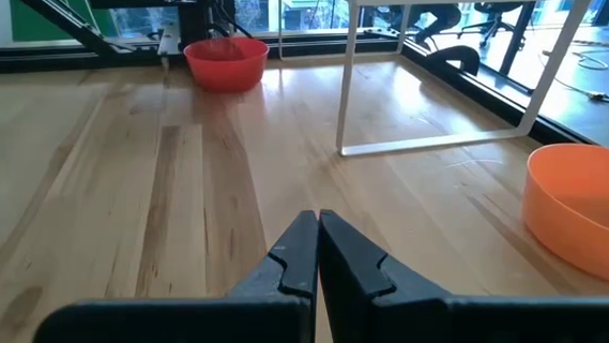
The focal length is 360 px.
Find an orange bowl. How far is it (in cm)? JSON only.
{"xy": [574, 185], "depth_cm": 29.3}
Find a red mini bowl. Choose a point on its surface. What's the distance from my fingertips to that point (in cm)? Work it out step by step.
Where the fingertips would meet: at (321, 226), depth ≈ 10.9 cm
Red mini bowl: at (227, 65), depth ≈ 45.4 cm
Ahead = object depth − fingertip depth = 45.4 − 10.9 = 34.5 cm
Right of the fingertips ≈ -8.6 cm
Down from the fingertips ≈ -14.7 cm
Distance = √(ahead² + right² + down²) = √(34.5² + (-8.6)² + (-14.7)²) = 38.5 cm
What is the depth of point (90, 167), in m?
0.337
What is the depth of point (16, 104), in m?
0.450
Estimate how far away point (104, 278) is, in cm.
23.2
